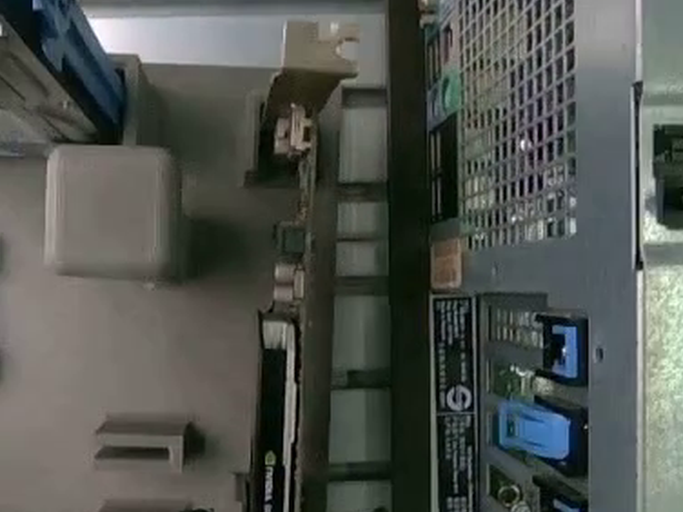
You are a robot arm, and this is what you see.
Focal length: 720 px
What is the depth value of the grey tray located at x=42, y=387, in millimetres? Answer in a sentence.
The camera is separated from the grey tray located at x=42, y=387 by 280 millimetres.
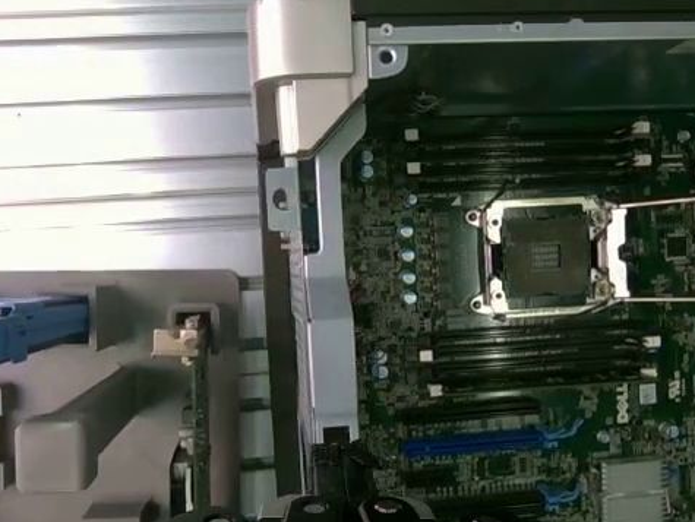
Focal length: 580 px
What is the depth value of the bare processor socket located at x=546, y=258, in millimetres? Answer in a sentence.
The camera is separated from the bare processor socket located at x=546, y=258 by 378 millimetres.
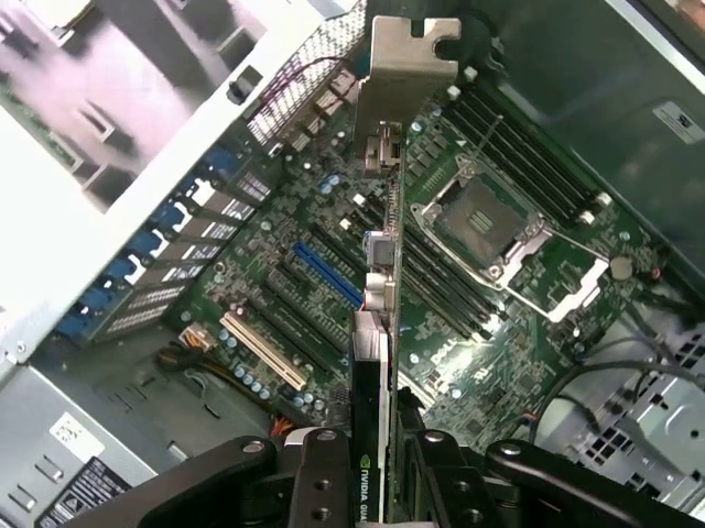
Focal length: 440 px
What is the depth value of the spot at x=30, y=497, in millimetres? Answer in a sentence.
The camera is separated from the spot at x=30, y=497 by 214 millimetres.
